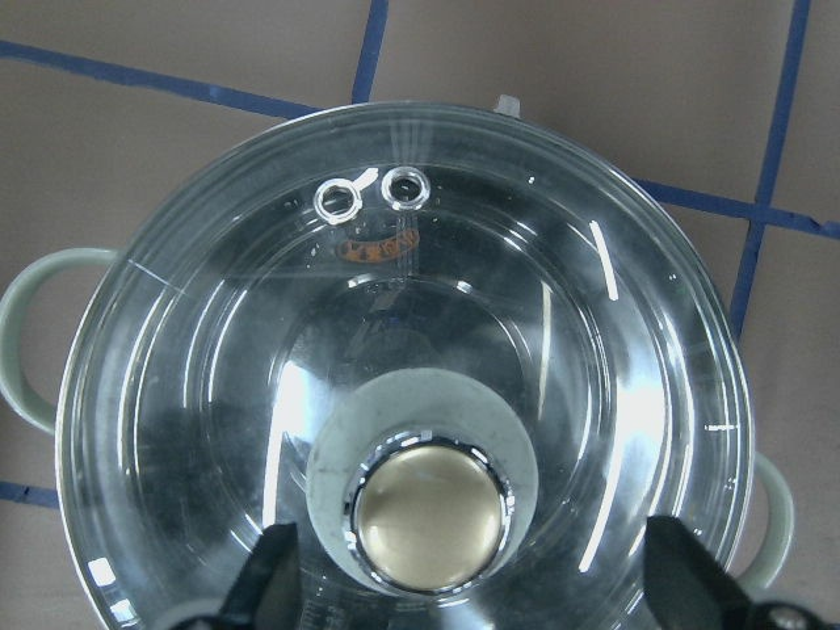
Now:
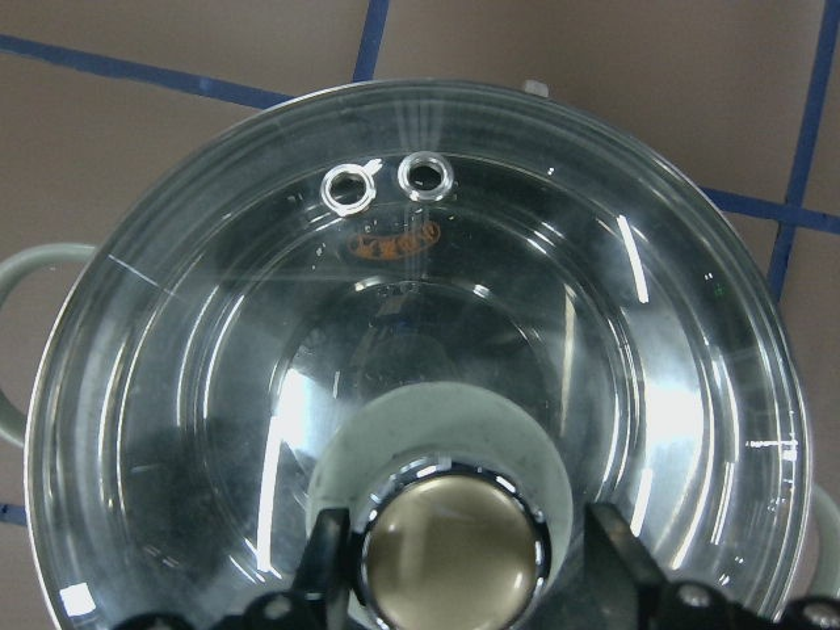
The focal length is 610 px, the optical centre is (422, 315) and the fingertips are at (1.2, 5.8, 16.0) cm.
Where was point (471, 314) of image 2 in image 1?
[455, 308]
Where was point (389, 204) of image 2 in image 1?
[377, 207]
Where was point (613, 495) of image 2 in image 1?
[587, 471]
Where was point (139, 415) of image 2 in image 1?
[153, 402]
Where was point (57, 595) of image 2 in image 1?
[86, 566]
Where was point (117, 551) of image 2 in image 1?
[136, 524]
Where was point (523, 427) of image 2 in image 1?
[493, 406]
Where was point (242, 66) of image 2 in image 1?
[249, 75]
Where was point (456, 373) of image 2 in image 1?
[440, 362]
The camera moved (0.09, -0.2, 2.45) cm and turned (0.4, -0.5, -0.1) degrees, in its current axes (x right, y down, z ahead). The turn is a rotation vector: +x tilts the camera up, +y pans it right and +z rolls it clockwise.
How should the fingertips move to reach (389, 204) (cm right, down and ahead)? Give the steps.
In image 1: (377, 207)
Lens distortion: small
With the camera's turn undone = (377, 207) rotated by (-0.4, 0.5, 0.1) degrees = (383, 211)
Disparity in y = 211 − 204 = 7 px, too small to triangulate
Depth ≈ 19.6 cm
Right of the camera = (x − centre x) × depth ÷ focal length = (389 − 422) × 19.6 ÷ 610 = -1.1 cm
Down from the camera = (y − centre y) × depth ÷ focal length = (204 − 315) × 19.6 ÷ 610 = -3.6 cm
From the fingertips = (right, down, depth) − fingertips = (-1.1, -3.6, 19.6) − (1.2, 5.8, 16.0) = (-2.3, -9.4, 3.6) cm
If I closed now, would that point be between the fingertips? no
